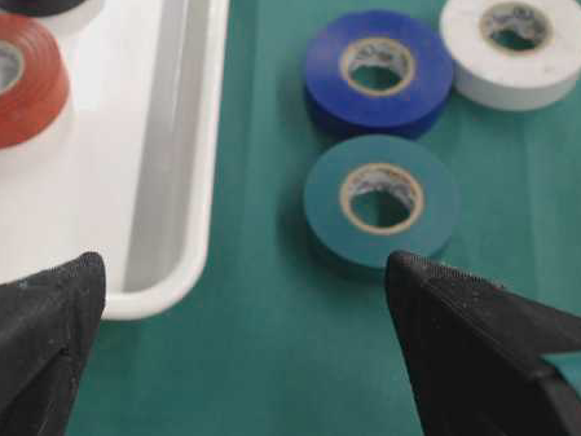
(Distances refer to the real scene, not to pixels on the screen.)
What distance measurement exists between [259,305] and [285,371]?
33mm

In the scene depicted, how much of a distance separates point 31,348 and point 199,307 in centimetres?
25.3

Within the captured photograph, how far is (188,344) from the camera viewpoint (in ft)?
1.183

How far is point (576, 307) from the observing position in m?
0.374

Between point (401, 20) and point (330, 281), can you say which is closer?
point (330, 281)

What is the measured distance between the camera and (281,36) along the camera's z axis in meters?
0.449

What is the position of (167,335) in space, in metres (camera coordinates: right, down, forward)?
(-0.055, 0.052, 0.362)

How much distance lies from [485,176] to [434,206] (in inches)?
1.79

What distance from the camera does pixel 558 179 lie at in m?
0.408

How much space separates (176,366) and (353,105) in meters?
0.152

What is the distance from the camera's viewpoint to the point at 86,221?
0.389 m

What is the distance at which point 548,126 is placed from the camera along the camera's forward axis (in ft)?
1.389

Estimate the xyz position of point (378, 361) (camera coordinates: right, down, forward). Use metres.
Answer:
(0.038, 0.062, 0.359)

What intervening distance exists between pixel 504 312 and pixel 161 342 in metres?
0.256

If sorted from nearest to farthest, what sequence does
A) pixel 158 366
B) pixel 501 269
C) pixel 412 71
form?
pixel 158 366 < pixel 501 269 < pixel 412 71

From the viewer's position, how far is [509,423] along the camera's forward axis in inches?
4.43

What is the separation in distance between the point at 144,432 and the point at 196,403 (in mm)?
25

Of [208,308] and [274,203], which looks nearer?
[208,308]

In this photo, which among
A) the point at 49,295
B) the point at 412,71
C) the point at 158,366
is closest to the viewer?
the point at 49,295

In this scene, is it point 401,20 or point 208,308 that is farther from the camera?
point 401,20

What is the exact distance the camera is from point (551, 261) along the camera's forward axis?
38.5 centimetres

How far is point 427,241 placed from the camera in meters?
0.368

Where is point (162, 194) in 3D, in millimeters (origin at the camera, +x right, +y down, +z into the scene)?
(-62, -11, 397)
